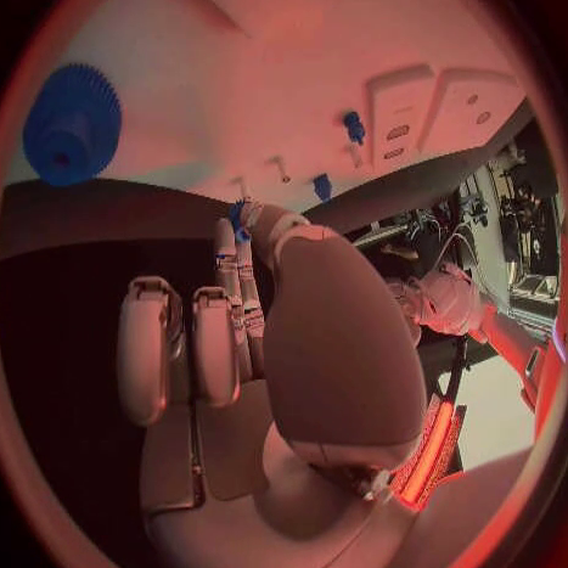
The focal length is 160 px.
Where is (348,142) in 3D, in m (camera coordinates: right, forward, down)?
(0.064, 0.131, -0.111)

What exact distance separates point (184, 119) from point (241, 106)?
0.117 feet

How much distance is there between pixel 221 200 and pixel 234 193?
0.63 inches

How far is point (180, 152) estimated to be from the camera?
0.292ft

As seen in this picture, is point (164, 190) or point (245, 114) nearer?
point (245, 114)

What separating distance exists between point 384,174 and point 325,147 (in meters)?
0.136

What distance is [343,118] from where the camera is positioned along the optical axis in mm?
102

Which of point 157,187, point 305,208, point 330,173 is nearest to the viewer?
point 157,187

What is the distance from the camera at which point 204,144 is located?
92mm

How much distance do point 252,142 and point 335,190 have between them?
16.5 centimetres

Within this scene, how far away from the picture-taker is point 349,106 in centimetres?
9.0

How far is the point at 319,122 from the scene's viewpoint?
10.3 cm

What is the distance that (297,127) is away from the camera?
105mm

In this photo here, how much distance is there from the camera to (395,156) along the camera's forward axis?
0.148m

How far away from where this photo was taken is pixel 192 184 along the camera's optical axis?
0.414 feet

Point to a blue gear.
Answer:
[69,123]

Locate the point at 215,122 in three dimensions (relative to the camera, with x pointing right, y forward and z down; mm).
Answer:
(-43, 80, -83)

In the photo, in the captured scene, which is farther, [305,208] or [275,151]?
[305,208]
